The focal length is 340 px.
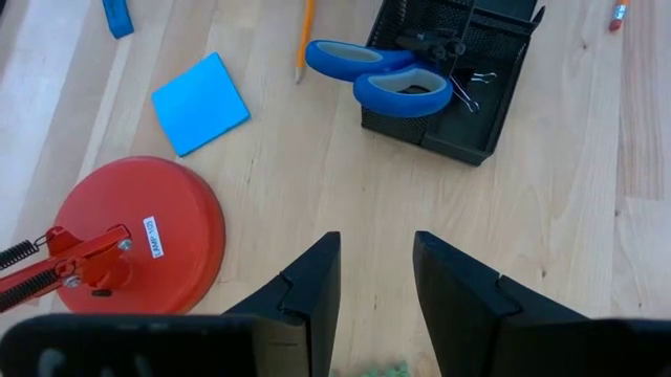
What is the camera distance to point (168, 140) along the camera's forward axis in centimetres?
32.2

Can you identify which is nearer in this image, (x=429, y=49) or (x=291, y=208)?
(x=429, y=49)

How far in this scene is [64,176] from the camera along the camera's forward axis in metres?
0.326

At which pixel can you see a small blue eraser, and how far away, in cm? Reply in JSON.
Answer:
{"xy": [118, 16], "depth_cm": 34.7}

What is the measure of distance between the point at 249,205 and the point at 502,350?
0.268 meters

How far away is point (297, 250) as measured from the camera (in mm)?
289

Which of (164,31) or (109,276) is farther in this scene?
(164,31)

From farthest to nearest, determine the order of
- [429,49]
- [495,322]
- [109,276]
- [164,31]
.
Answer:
1. [164,31]
2. [109,276]
3. [429,49]
4. [495,322]

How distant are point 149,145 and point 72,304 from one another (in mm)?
149

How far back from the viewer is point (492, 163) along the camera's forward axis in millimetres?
286

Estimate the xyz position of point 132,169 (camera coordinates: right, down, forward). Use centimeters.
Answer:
(-18.1, -2.0, 29.5)

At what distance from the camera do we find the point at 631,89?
0.937ft

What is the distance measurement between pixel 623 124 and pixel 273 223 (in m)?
0.308

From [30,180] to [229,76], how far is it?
221mm

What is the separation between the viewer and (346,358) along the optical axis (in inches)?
10.54

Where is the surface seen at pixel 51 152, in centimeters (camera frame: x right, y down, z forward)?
(-28.5, -4.0, 33.3)

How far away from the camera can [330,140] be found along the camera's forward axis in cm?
30.5

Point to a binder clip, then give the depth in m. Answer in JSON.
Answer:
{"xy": [468, 79], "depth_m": 0.284}

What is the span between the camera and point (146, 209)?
28.3 centimetres
